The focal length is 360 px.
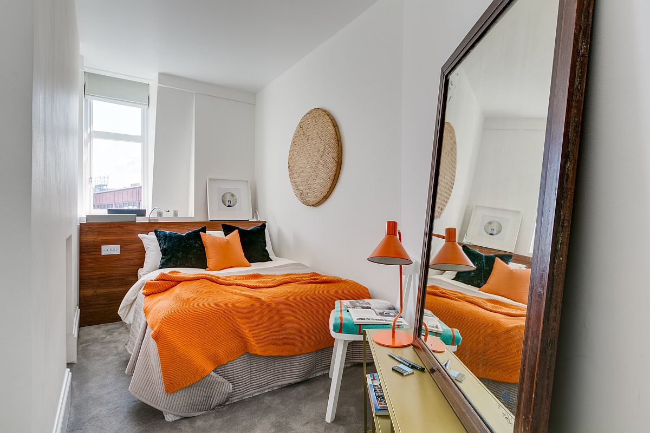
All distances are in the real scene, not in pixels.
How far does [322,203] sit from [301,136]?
0.73m

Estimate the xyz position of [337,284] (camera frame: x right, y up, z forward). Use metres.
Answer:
(0.09, -0.49, 2.56)

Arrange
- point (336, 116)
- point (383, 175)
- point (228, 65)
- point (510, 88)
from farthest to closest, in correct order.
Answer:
point (228, 65) > point (336, 116) > point (383, 175) > point (510, 88)

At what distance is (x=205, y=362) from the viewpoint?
75.8 inches

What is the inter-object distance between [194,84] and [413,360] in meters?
3.97

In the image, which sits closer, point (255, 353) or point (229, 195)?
point (255, 353)

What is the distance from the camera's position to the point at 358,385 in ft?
7.39

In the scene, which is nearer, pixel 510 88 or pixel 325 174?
pixel 510 88

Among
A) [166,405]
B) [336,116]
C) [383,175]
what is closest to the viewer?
[166,405]

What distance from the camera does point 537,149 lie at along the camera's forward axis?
2.43 feet

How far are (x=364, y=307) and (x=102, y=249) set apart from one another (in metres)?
2.74

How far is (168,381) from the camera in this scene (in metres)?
1.81

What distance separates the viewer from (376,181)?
2576 mm

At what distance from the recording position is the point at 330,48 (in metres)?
3.12

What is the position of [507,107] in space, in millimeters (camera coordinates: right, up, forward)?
(458, 273, 900)

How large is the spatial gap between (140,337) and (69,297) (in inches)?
44.5

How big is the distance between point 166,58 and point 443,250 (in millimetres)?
3495

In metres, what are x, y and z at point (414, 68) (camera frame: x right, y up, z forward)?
(0.52, 0.86, 2.08)

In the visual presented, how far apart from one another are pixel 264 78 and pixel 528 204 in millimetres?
3809

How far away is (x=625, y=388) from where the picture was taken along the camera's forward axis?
1.92 feet

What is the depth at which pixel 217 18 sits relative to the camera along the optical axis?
2.83 metres

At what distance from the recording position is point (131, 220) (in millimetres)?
3605

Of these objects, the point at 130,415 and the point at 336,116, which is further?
the point at 336,116
